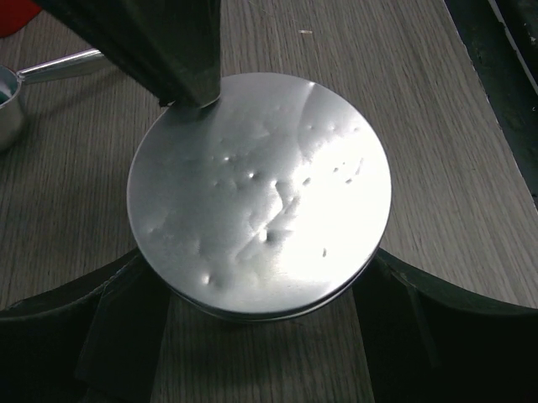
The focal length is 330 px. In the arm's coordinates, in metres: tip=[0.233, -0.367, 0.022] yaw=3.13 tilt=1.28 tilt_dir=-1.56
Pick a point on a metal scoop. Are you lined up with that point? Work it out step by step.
Metal scoop: pixel (10, 102)
Where the gripper would land if it went straight down: (262, 243)
Offset right in the image ~ -0.123 m
Offset up in the image ~ 0.069 m
Image right, in the arm's axes = (cos(yaw), sin(yaw)) = (cos(3.13), sin(3.13)) = (-1.000, 0.012)
Image up, in the arm's axes = (-sin(yaw), cos(yaw)) = (-0.012, -1.000)
Move = offset right * image right + offset up * image up = -0.123 * (-1.000, 0.012) + 0.069 * (-0.012, -1.000) = (0.122, -0.070) m
Target = tip + move = (0.233, -0.367) + (0.122, -0.070) = (0.355, -0.437) m
Length of the move = sqrt(0.122**2 + (-0.070)**2) = 0.141 m
Lined up (within 0.02 m)? 0.141 >= 0.02, so no
